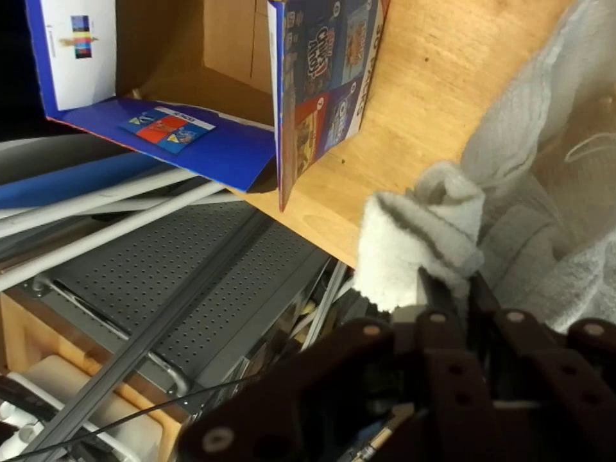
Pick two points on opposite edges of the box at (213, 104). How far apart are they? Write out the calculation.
True size ~ 32.1 cm
Edge pixels: (43, 104), (364, 104)
Size in pixels = 364 - 43 = 321 px
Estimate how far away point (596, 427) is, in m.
0.080
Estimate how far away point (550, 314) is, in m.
0.169
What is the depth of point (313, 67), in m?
0.392
